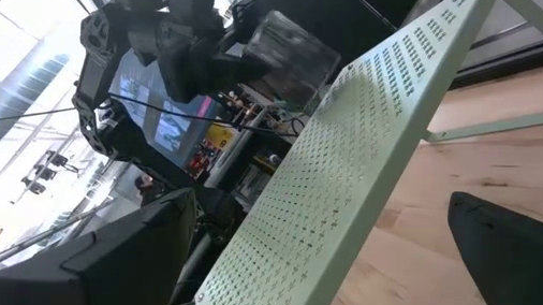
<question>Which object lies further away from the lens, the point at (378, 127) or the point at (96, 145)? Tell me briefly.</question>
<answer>the point at (96, 145)</answer>
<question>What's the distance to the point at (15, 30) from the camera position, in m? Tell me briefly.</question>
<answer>Close to 3.34 meters.</answer>
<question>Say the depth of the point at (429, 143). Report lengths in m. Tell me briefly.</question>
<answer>Close to 0.46 meters.</answer>
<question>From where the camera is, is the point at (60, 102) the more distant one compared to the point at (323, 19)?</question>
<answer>yes</answer>
